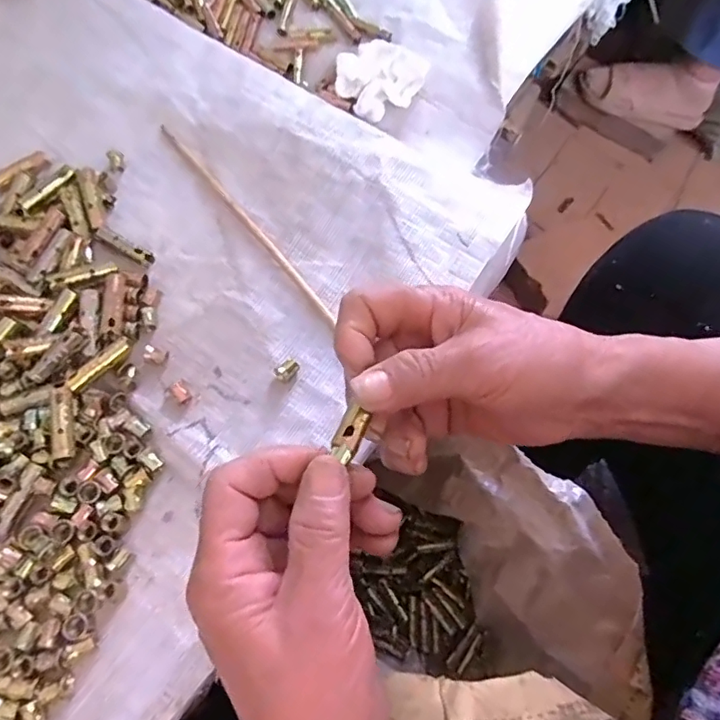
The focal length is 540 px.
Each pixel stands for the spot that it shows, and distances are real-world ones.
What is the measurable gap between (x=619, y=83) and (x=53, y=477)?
1.140 meters

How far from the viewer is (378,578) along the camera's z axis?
1.669 feet

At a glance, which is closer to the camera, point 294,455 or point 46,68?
point 294,455

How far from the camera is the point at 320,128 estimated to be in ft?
1.268

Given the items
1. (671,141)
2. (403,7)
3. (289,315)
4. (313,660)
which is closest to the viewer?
(313,660)

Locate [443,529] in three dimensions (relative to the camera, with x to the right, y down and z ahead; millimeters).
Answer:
(80, 162, 513)

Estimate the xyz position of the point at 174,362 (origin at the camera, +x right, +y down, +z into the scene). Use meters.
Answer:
(-0.115, 0.001, 0.334)

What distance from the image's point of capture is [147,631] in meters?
0.277

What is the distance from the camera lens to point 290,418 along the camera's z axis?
0.320m

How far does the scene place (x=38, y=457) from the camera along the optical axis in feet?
0.982

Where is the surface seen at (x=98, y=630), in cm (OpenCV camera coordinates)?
(-13.2, 13.7, 27.1)

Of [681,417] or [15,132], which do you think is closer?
[681,417]

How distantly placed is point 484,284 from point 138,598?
0.930 ft

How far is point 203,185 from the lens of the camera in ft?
1.231

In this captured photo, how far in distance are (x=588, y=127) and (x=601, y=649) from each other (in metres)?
0.998

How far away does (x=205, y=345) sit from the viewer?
338mm

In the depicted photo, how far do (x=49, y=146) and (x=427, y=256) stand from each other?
0.288m

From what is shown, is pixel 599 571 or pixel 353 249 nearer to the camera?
pixel 353 249

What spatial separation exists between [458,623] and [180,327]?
0.378 meters

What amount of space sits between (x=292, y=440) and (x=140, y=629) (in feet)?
0.405

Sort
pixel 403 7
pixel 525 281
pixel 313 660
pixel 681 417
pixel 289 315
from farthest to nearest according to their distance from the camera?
1. pixel 525 281
2. pixel 403 7
3. pixel 289 315
4. pixel 681 417
5. pixel 313 660

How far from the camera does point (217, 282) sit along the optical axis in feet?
1.161

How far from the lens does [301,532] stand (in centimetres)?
19.8
